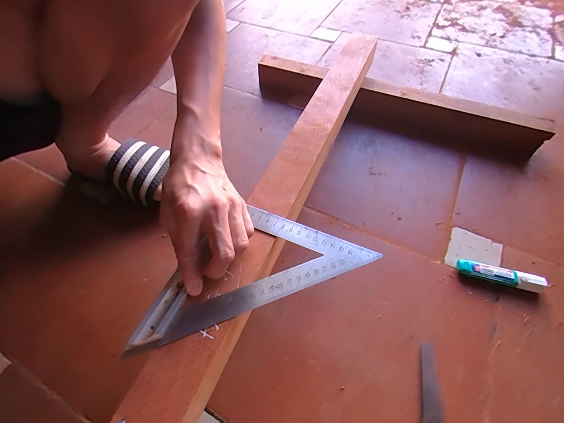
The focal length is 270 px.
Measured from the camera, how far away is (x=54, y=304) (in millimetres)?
379

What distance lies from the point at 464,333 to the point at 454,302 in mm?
39

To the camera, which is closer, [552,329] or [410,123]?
[552,329]

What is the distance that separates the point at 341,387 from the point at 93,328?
325 millimetres

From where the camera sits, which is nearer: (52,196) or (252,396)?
(252,396)

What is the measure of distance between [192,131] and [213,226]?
117mm

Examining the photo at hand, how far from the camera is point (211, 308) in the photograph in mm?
264

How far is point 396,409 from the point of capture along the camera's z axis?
0.30 meters

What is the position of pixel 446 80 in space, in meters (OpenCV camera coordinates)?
(0.387, -0.307, 0.630)

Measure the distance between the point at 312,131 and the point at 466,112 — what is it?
0.32 metres

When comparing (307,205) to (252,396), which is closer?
(252,396)

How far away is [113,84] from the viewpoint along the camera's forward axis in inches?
10.48

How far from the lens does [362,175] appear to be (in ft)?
1.60

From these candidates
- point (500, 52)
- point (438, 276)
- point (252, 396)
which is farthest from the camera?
point (500, 52)

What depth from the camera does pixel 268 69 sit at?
0.59 metres

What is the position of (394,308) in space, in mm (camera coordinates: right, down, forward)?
(153, 131, 363)

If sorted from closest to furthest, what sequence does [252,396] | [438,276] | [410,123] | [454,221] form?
1. [252,396]
2. [438,276]
3. [454,221]
4. [410,123]

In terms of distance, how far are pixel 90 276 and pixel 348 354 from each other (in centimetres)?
38.7

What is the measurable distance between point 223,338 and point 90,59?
26.8 centimetres

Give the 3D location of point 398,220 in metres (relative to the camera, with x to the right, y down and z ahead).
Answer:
(0.187, 0.015, 0.432)

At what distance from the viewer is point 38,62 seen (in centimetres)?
22.9

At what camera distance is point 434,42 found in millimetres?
728

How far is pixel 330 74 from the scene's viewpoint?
18.52 inches
